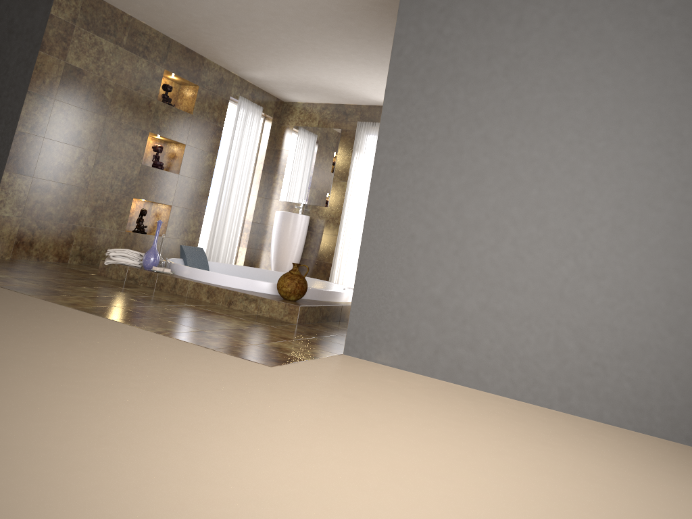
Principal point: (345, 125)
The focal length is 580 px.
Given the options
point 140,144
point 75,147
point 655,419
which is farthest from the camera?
point 140,144

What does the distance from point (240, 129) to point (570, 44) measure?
5227 millimetres

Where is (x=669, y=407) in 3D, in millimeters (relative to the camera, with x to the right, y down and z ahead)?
(1385, 1208, 2502)

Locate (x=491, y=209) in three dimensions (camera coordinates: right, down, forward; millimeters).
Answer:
(760, 438, 3048)

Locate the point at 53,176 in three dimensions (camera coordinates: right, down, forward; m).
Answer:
(-2.65, 0.46, 5.29)

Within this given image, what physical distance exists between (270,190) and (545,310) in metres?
5.80

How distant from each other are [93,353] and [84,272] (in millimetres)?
3005

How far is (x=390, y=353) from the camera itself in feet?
10.1

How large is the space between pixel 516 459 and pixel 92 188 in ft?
16.0

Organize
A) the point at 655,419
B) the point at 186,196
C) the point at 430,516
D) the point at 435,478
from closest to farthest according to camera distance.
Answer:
the point at 430,516 → the point at 435,478 → the point at 655,419 → the point at 186,196

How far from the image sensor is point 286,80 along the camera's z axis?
24.2 ft

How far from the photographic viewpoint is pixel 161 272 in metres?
4.69

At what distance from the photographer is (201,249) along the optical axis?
5.94 m

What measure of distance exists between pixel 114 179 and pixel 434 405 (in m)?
4.46

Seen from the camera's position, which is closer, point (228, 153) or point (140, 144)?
point (140, 144)

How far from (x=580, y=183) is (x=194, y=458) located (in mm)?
2185

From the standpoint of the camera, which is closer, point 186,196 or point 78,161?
point 78,161

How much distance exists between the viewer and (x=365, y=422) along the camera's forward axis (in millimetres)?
1973

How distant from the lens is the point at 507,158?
3.08 m

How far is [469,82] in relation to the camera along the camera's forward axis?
3.29 m

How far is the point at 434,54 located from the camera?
3.42m

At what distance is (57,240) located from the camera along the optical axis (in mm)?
5353

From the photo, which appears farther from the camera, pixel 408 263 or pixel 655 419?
pixel 408 263
